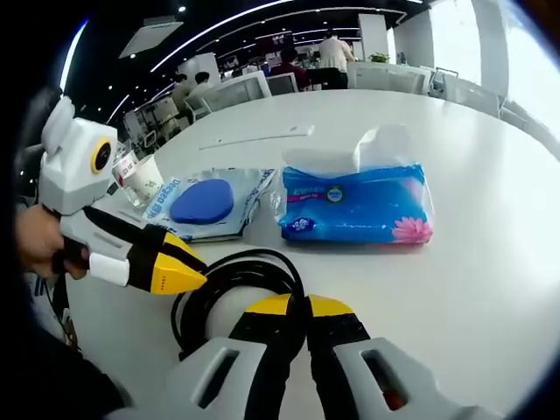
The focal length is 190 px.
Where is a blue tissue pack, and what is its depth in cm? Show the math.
Location: (376, 205)
Opposite edges: (355, 172), (355, 241)
Apparent size = 241 - 172 = 69 px
Actual size ≈ 5.9 cm
Distance = focal length * actual size / apparent size = 190 * 5.9 / 69 = 16.2 cm
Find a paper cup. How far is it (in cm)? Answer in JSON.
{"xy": [144, 179], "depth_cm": 23.8}
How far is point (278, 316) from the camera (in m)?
0.08
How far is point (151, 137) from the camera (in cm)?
329.4
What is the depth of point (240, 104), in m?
0.90
